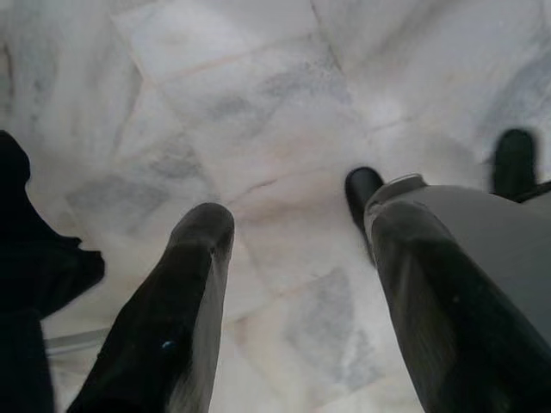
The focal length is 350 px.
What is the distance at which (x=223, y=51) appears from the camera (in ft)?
1.857

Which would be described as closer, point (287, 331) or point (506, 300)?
point (506, 300)

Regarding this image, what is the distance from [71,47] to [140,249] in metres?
0.374

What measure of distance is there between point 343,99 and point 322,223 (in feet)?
0.696

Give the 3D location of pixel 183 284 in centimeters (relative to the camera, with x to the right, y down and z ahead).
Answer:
(-1.7, 1.4, 6.3)

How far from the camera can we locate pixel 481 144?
22.04 inches

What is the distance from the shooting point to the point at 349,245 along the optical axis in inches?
23.85

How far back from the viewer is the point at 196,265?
0.222 ft

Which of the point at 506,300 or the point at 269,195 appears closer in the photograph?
the point at 506,300

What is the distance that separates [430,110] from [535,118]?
6.61 inches

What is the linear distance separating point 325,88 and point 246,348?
19.53 inches

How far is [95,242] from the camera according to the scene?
648 mm

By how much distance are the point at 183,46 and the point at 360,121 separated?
32.1 centimetres

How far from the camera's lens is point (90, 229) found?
0.644m

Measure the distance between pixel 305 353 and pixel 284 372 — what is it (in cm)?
5.8

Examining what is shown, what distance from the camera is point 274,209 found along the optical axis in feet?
1.984

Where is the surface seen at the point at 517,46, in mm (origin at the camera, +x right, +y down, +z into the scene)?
(383, -257, 532)

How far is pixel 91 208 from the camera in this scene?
2.091 ft

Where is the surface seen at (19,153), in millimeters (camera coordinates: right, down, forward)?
(-300, -65, 397)

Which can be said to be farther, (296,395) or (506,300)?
(296,395)

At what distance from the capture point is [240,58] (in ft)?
1.856
